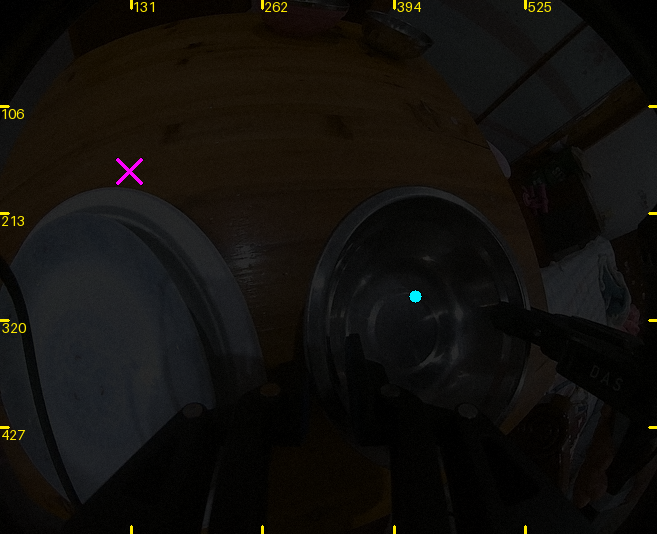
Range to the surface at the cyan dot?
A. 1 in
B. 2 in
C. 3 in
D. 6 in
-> D
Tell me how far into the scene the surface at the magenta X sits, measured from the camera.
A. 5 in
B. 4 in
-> A
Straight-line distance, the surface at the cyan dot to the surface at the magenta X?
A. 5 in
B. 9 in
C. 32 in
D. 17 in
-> B
